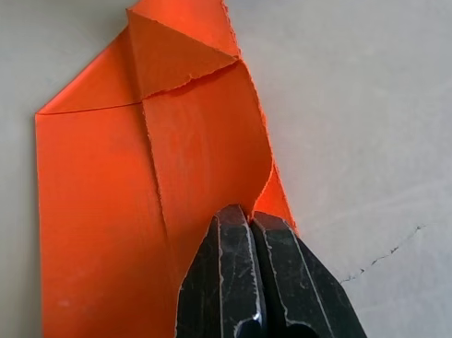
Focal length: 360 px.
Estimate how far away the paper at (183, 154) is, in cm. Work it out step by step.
Real span ≈ 7.3 cm
Opposite edges: (38, 195), (267, 132)
Span in the image = √((267 − 38)² + (195 − 132)²) = 238 px
Depth = focal length × real span / span in the image = 360 × 7.3 / 238 = 11.0 cm
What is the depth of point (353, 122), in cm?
11.9
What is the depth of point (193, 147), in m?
0.115
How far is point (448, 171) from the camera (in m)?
0.113
